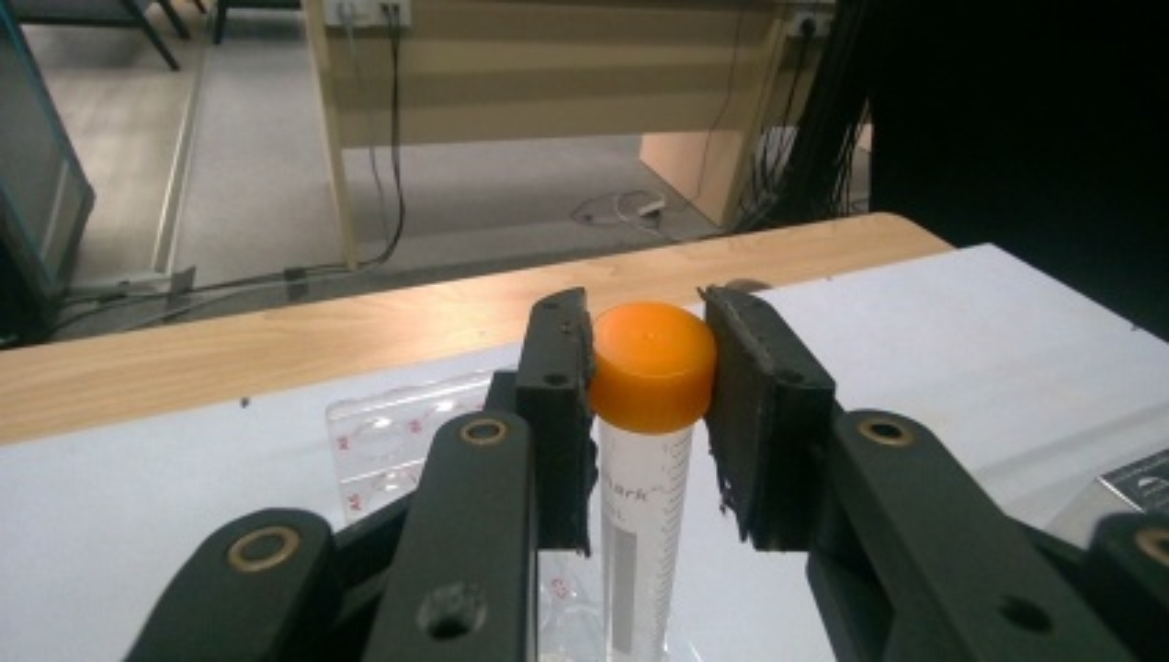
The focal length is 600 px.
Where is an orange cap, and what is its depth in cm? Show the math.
Pixel: (654, 351)
Edge pixels: (596, 368), (712, 368)
Span in pixels = 712 - 596 = 116 px
Actual span: about 1.8 cm
Depth = focal length * actual span / span in pixels = 600 * 1.8 / 116 = 9.3 cm
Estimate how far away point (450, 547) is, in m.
0.06
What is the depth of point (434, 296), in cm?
41.5
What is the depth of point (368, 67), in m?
1.27
